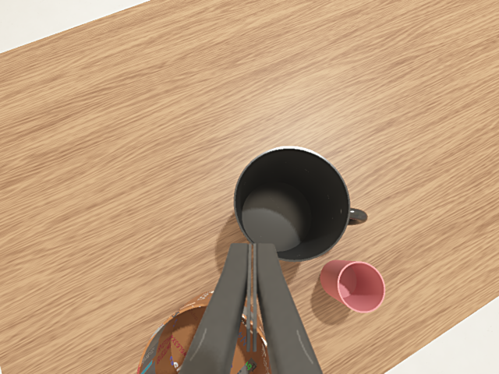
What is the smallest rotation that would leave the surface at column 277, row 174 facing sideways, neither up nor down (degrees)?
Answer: 5 degrees
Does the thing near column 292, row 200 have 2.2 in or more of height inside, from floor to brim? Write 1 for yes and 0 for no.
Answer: 1
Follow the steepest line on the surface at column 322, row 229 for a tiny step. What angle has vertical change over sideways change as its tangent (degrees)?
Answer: 87 degrees
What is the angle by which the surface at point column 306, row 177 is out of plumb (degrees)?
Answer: 3 degrees
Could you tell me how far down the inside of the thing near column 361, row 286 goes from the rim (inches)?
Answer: 2.0 in
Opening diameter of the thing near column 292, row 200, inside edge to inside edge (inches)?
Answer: 3.7 in
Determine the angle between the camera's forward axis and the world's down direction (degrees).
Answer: 14 degrees
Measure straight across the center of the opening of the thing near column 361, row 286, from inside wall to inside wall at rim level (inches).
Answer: 1.7 in
